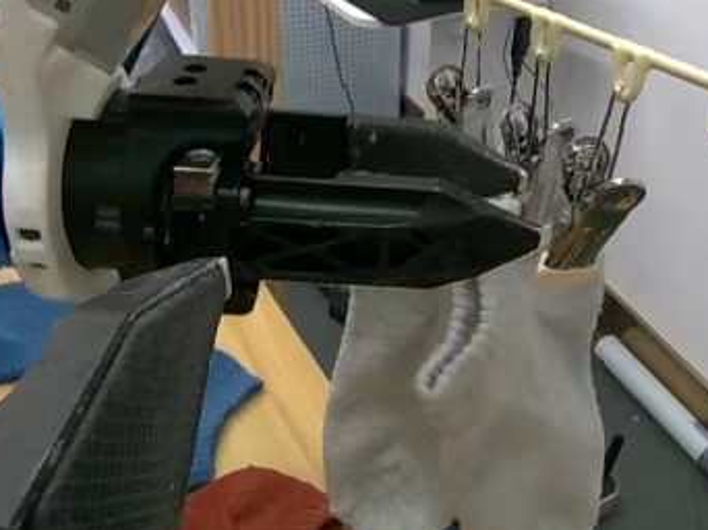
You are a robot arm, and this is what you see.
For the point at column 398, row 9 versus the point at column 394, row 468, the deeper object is the point at column 398, row 9.
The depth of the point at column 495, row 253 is 0.20 m.
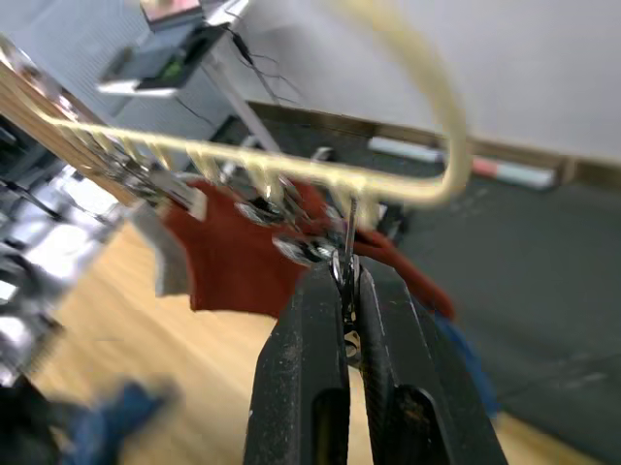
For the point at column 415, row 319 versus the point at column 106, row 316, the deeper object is the point at column 106, row 316.
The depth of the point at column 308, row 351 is 0.06 m.
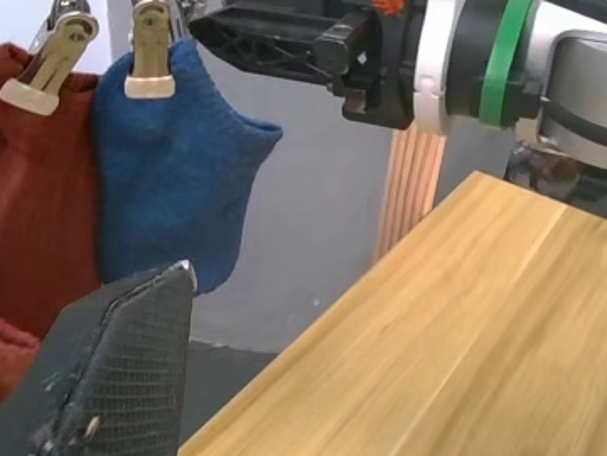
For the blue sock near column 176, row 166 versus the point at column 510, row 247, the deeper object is the point at column 510, row 247.
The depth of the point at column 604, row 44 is 0.22 m.
